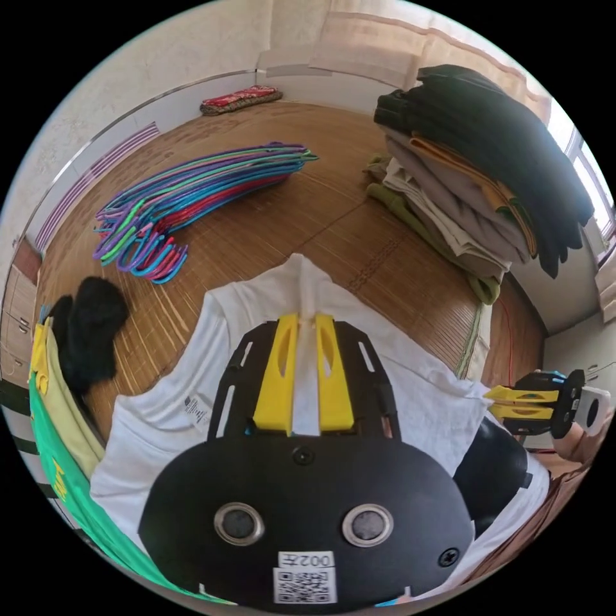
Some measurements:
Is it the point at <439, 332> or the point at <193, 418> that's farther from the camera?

the point at <439, 332>

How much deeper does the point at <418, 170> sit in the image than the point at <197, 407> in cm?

6.4 centimetres

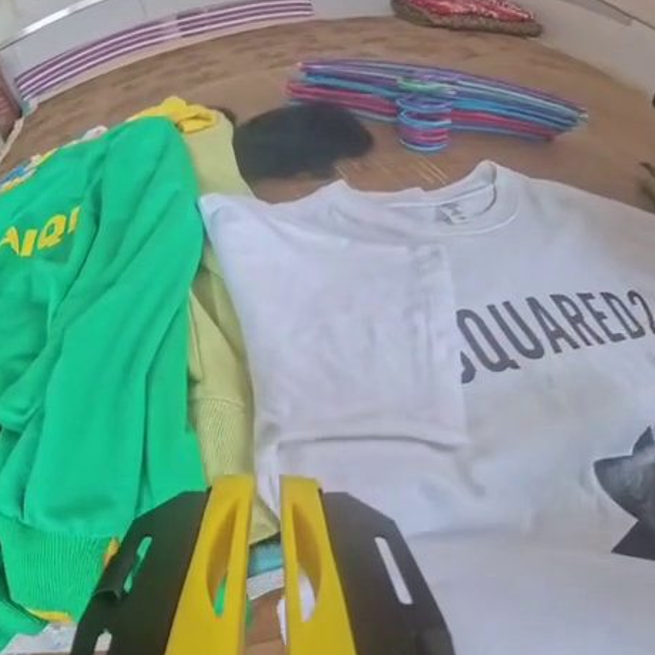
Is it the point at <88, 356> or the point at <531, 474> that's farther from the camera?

the point at <531, 474>

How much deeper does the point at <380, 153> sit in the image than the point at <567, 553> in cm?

49.4 centimetres

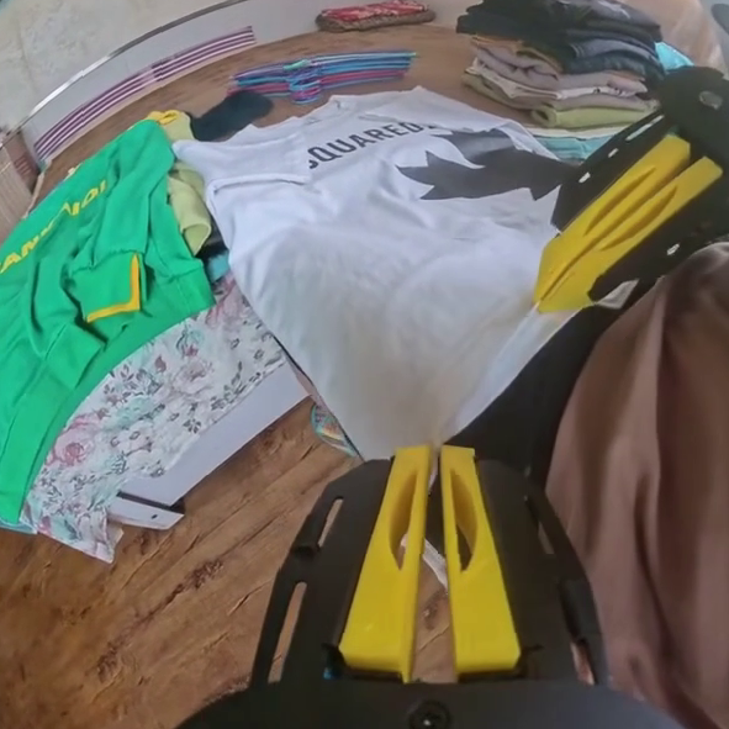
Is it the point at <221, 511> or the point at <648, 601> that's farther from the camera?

the point at <221, 511>

